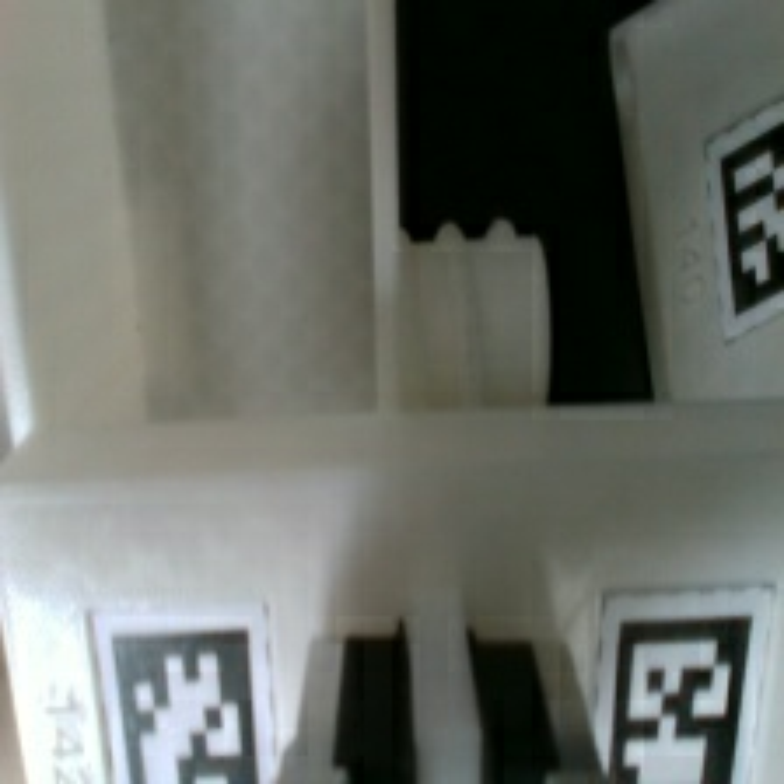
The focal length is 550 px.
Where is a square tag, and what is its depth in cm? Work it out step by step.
Location: (187, 698)
Opposite edges: (108, 701), (272, 698)
Size in pixels = sqrt((272 - 108)^2 + (701 - 698)^2) = 164 px
Real size ≈ 2.3 cm
Distance = focal length * real size / size in pixels = 550 * 2.3 / 164 = 7.7 cm
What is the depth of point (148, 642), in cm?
7.5
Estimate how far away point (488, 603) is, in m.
0.076
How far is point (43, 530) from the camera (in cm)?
7.2
